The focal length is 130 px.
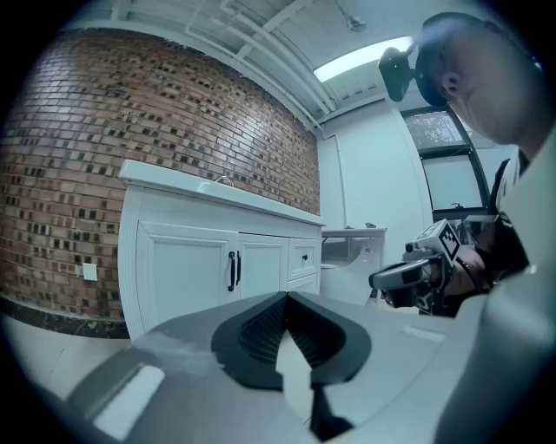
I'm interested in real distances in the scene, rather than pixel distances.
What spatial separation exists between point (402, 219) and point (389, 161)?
2.356 ft

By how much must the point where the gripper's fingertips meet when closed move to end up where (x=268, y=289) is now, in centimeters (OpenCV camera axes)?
(-6.0, 23.7, 43.5)

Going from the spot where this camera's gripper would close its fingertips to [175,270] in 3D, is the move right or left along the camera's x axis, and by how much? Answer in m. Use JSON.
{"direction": "left", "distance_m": 0.309}

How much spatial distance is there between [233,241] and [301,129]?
199.0cm

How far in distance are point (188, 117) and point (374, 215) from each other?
6.527 feet

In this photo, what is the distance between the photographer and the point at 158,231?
280 millimetres

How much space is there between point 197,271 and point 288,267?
42.3 cm

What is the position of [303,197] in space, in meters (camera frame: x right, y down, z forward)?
(0.283, -0.329, 1.583)

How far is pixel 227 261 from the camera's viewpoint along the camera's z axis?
0.420m

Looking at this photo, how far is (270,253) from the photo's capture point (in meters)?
0.566

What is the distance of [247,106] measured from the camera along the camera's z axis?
1025 millimetres

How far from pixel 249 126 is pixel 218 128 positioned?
333mm

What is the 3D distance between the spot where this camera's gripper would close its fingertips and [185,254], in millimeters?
362

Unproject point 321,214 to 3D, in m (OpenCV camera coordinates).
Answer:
(0.590, -0.133, 1.828)

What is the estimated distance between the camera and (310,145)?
182.6 cm

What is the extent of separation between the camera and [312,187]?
1.749 meters

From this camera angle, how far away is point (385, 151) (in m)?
1.255

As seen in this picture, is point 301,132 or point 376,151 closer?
point 376,151

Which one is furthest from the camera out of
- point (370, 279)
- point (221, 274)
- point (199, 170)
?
point (199, 170)

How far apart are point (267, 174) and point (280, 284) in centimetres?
96.3

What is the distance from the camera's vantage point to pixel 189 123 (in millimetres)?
685

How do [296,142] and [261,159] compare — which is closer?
[261,159]

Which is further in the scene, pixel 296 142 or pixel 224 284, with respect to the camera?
pixel 296 142

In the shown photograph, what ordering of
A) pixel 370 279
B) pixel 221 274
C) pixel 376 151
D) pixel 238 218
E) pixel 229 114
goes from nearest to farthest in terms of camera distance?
pixel 370 279 → pixel 221 274 → pixel 238 218 → pixel 229 114 → pixel 376 151

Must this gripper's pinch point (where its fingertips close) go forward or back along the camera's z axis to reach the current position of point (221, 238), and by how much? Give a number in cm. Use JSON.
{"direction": "forward", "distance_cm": 30.6}

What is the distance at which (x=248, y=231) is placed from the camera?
1.618 ft

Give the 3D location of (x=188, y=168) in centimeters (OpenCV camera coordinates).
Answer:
(-59.7, -35.7, 70.6)
